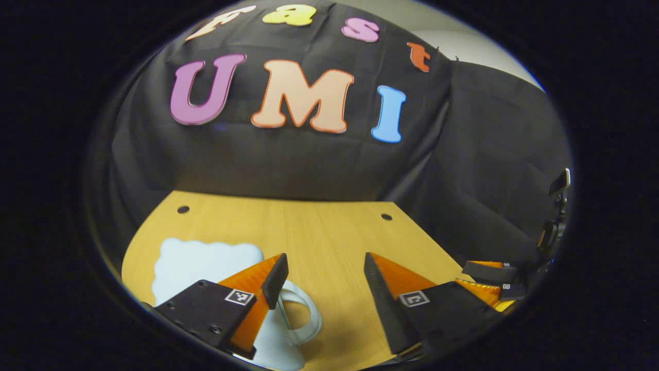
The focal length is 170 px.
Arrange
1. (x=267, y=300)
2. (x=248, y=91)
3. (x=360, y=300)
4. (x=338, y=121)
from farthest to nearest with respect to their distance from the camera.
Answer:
(x=338, y=121) > (x=248, y=91) > (x=360, y=300) > (x=267, y=300)

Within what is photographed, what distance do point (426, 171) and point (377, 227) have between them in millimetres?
477

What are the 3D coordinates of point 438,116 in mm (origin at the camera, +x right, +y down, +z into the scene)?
(608, -459, 678)

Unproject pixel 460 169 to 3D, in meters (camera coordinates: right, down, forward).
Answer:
(0.683, -0.118, 0.651)

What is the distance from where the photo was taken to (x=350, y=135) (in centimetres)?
59.9

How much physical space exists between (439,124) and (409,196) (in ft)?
1.63

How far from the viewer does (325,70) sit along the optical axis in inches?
16.85

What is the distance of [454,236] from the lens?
68.4 cm

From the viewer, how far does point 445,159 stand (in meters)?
0.72

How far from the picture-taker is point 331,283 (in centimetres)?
33.6

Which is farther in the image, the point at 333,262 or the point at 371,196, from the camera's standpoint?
the point at 371,196

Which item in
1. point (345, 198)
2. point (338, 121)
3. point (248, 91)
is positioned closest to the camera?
point (248, 91)

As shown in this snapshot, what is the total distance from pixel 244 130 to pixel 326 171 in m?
0.36

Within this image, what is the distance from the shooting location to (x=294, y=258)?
390 millimetres

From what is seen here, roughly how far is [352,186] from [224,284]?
69.9 cm

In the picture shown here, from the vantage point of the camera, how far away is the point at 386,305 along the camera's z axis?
0.07 meters

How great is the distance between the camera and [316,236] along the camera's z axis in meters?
0.49

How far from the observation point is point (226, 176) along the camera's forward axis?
0.53 metres

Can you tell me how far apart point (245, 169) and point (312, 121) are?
1.006ft

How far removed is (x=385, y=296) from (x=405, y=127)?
2.549 ft

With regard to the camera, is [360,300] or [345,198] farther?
[345,198]

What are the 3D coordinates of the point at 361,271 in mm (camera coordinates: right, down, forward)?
(87, 248, 384)

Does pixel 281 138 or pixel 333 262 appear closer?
pixel 333 262
